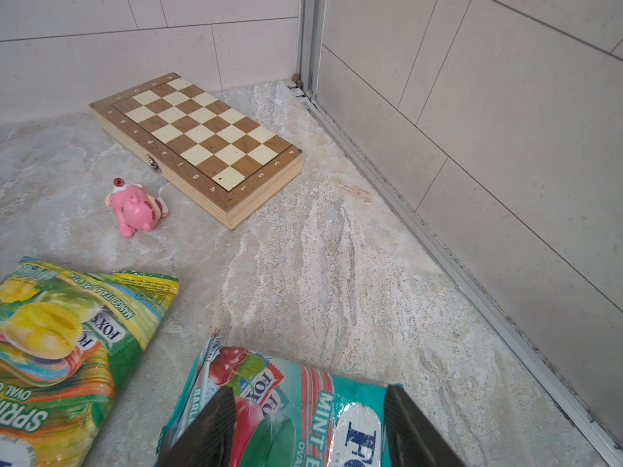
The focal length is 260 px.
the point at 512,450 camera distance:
19.3 cm
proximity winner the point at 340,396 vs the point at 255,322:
the point at 340,396
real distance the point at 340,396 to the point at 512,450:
14.0 cm
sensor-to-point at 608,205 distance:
19.8 cm
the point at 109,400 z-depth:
17.0 cm
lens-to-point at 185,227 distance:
27.5 cm
